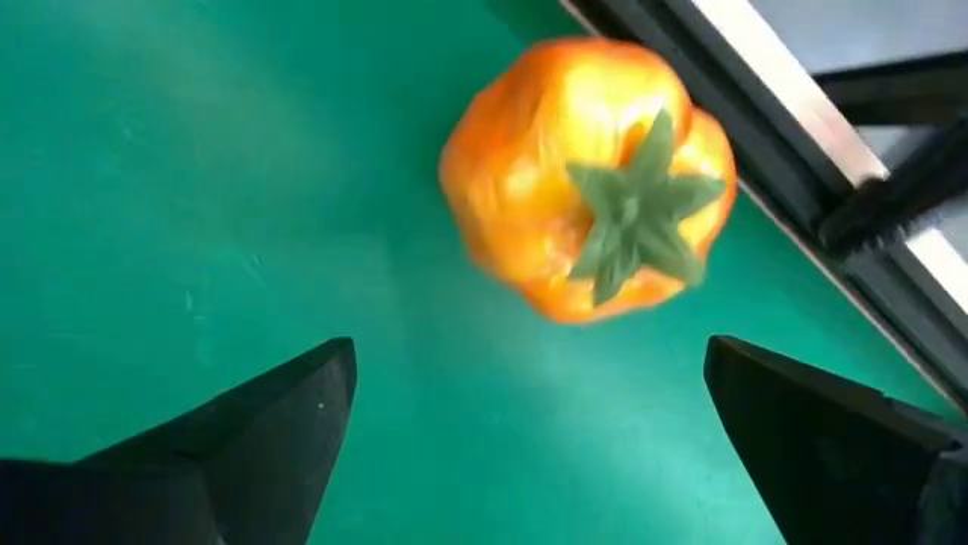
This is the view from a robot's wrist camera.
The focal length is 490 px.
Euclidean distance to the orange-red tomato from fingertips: 4cm
